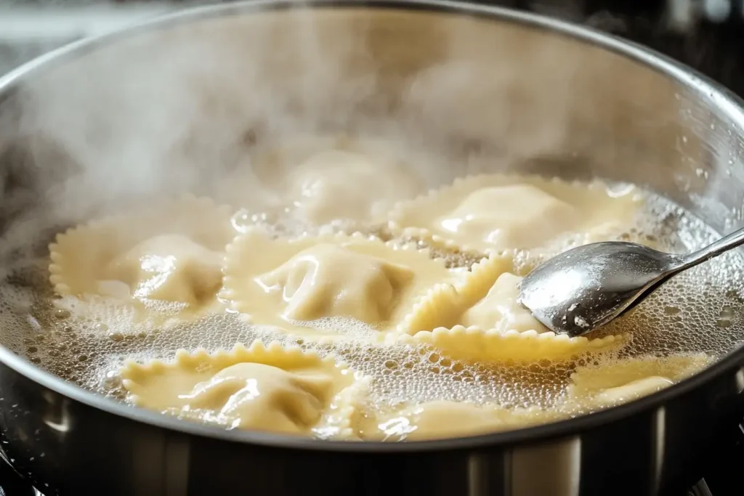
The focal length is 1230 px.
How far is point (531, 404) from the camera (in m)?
0.331
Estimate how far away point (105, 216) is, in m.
0.416
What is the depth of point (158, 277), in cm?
37.6
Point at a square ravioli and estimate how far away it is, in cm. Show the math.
Position in the image: (253, 391)
Endpoints: (123, 379), (358, 397)
Span in pixels = √((358 − 123)² + (397 − 379)²) = 236 px
True span ≈ 6.2 cm
Distance = focal length × true span ÷ span in pixels = 1230 × 6.2 ÷ 236 = 32.3 cm
